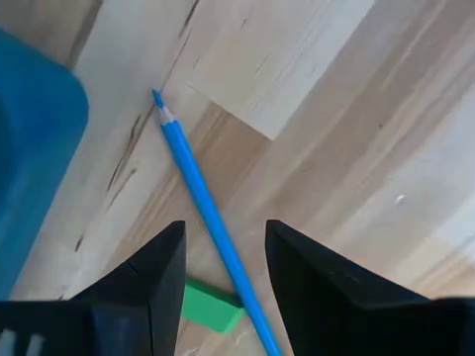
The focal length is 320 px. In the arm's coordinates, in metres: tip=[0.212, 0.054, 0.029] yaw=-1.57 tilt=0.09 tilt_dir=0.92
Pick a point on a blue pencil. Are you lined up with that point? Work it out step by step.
Blue pencil: pixel (203, 202)
Where the gripper would land: (228, 191)
Offset right in the picture ≈ -0.012 m
Offset up in the picture ≈ -0.005 m
Picture right, in the arm's axes = (cos(yaw), sin(yaw)) = (cos(-1.57), sin(-1.57)) = (0.001, -1.000)
Picture up, in the arm's axes = (-sin(yaw), cos(yaw)) = (1.000, 0.001)
Move = offset right * picture right + offset up * picture up = -0.012 * (0.001, -1.000) + (-0.005) * (1.000, 0.001) = (-0.005, 0.012) m
Target = tip + move = (0.212, 0.054) + (-0.005, 0.012) = (0.207, 0.066) m
Distance to move = sqrt((-0.005)^2 + 0.012^2) = 0.013 m
Lined up (within 0.02 m)? 0.013 < 0.02, so yes
